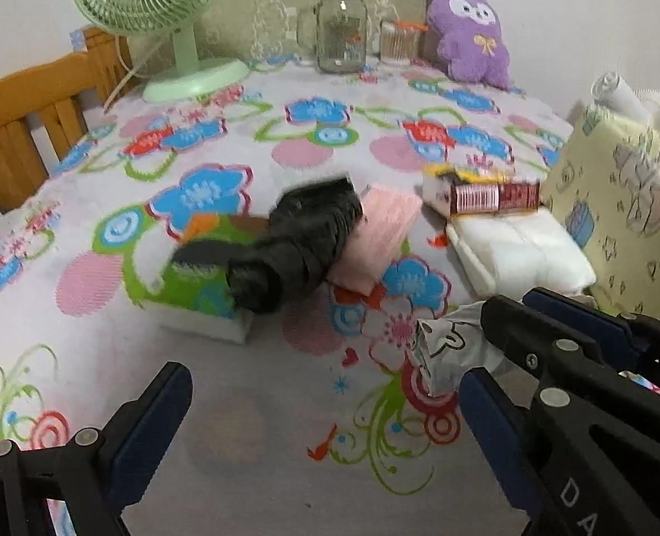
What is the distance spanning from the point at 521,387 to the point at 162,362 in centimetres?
17.9

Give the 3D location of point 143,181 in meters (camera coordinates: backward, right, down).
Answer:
(-0.262, -0.163, -0.076)

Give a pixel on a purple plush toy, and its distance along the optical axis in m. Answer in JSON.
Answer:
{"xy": [472, 32], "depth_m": 0.421}

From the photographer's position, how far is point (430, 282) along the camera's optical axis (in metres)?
0.189

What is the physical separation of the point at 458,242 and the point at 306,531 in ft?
0.550

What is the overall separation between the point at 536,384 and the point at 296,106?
353mm

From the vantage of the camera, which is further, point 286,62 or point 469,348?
point 286,62

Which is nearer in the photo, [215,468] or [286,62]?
[215,468]

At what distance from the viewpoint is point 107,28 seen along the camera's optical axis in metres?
0.280

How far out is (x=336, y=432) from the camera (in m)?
0.133

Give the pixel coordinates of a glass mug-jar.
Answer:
(341,32)

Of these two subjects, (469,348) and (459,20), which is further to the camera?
(459,20)

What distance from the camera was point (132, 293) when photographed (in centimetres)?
18.1

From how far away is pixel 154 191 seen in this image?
251mm

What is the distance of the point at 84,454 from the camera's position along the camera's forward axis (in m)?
0.056

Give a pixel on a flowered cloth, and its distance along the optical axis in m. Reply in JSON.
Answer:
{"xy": [265, 438], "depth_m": 0.131}

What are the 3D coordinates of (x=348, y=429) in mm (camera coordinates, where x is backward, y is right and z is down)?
(-134, 8, 68)

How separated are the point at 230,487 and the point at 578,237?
0.245 metres

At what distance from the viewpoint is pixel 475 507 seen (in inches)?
4.23

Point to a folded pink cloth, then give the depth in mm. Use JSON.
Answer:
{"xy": [382, 232], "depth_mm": 203}

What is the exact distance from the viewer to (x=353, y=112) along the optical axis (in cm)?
34.7
